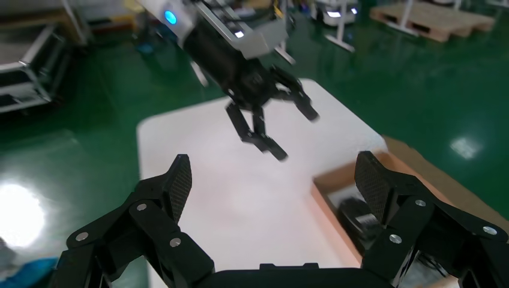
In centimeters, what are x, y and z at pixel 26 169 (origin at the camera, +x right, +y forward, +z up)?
(-144.3, 162.5, -14.2)

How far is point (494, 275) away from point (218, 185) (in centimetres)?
52.4

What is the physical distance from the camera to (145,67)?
2.79m

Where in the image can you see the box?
(327,192)

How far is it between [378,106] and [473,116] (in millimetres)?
625

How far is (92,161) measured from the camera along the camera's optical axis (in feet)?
5.47

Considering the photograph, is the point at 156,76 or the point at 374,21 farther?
the point at 374,21

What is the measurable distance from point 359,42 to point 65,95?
10.090ft

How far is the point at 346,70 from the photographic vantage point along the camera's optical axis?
2.49 meters

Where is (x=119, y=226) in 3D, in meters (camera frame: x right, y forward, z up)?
(-0.050, 0.096, -0.029)

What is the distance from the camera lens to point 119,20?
361.5 cm

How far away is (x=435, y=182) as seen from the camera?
55.4cm

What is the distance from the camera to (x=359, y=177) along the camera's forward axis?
14.6 cm

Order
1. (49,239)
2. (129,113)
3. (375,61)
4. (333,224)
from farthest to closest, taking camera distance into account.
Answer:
(375,61)
(129,113)
(49,239)
(333,224)

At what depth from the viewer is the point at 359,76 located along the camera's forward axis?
239.0cm

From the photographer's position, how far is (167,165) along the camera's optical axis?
62.3 cm

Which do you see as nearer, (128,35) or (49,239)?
(49,239)

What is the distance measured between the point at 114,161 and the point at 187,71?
133.3 cm
